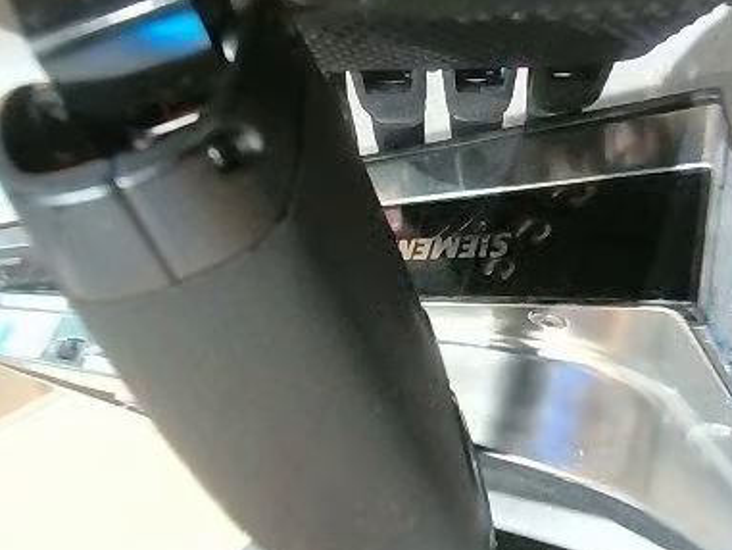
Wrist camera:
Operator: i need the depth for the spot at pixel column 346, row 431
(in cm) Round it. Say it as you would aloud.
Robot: seven centimetres
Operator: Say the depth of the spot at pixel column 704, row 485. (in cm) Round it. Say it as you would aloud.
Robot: twelve centimetres
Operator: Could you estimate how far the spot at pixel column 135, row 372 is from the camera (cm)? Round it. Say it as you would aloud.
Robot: seven centimetres
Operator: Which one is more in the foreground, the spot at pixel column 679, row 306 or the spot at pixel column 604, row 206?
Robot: the spot at pixel column 679, row 306
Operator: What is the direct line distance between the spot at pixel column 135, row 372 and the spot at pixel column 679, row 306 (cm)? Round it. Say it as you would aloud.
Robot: eight centimetres
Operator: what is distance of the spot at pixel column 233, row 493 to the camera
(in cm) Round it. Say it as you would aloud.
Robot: seven centimetres
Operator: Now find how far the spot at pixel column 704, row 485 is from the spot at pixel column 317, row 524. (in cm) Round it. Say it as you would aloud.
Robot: ten centimetres
